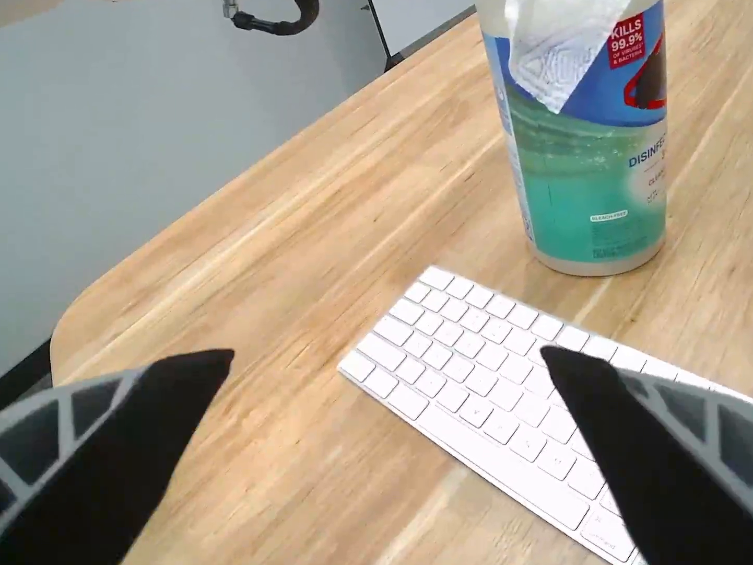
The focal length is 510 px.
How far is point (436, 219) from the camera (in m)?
0.476
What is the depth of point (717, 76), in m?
0.514
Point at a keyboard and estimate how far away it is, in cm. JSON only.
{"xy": [450, 358], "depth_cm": 34.2}
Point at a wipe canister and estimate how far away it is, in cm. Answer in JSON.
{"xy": [575, 13], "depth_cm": 24.0}
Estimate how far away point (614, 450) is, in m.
0.082
